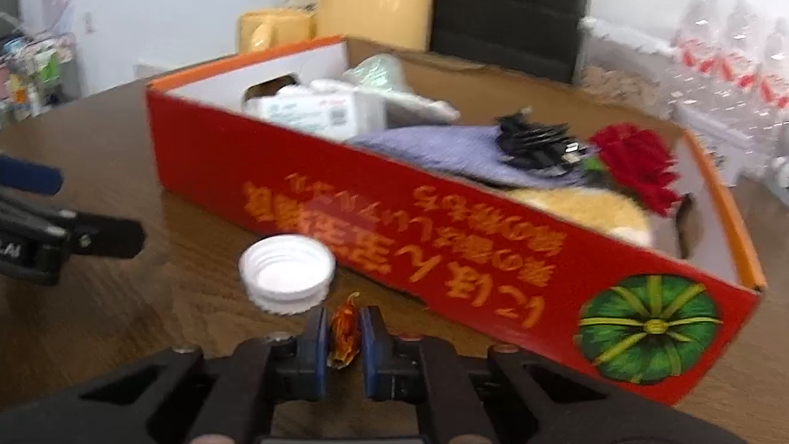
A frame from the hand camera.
Q1. Told to pick the object farther right in the photo, which should the robot choose: the red flower located at (639, 162) or the white bottle cap located at (285, 271)?
A1. The red flower

Q2. To separate the white bottle cap located at (285, 271) from the red flower located at (639, 162) by inserting the gripper between them, on which side of the white bottle cap located at (285, 271) does it enter in the image, right or left?
A2. Right

